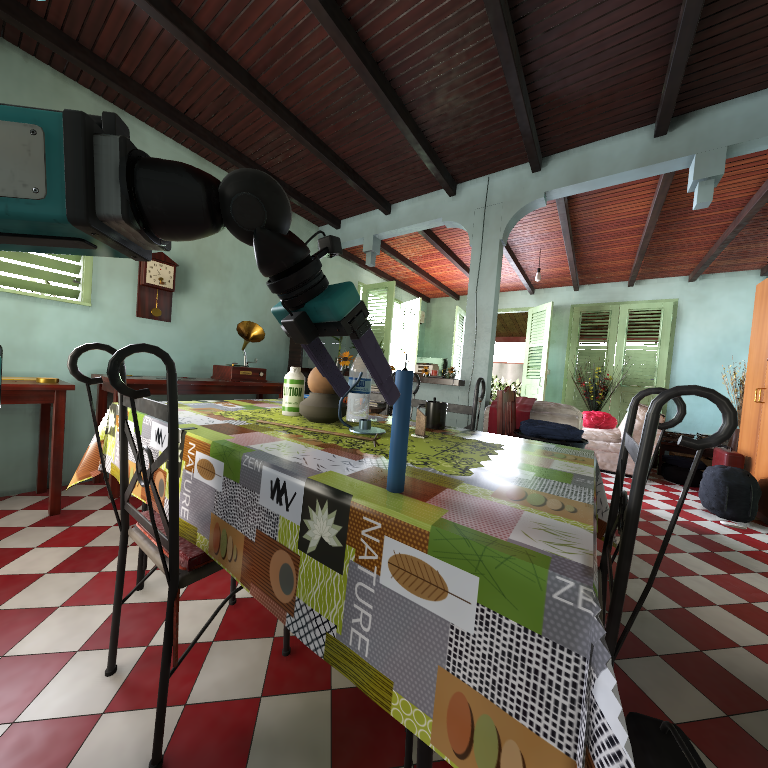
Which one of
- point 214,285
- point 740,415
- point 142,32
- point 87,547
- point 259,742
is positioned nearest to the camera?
point 259,742

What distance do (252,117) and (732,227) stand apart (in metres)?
4.224

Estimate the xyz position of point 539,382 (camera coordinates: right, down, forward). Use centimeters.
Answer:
(242.5, -2.3, 471.6)

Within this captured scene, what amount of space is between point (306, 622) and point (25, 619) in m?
1.323

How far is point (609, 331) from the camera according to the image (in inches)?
177.71

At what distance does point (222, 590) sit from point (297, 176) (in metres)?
3.223

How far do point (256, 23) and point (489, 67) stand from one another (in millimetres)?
1282

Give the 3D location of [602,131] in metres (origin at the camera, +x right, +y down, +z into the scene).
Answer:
(1.506, -1.741, 2.084)

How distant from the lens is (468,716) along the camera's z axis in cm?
36.2

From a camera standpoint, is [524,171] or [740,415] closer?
[524,171]

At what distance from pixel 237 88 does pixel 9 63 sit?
1.330m

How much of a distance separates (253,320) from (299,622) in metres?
3.132

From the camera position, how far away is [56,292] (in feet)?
6.793

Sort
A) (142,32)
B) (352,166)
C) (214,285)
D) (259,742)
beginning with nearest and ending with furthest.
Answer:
(259,742) → (142,32) → (352,166) → (214,285)

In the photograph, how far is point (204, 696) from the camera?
2.838 ft

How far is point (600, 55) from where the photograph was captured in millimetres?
1615

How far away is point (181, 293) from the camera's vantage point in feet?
8.631

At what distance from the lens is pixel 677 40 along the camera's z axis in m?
1.436

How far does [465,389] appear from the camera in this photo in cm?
268.3

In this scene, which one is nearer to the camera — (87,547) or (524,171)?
(87,547)

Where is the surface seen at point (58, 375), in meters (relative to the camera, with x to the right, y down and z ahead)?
(-2.227, -0.058, 2.069)

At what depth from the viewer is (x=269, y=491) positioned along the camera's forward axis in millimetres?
604
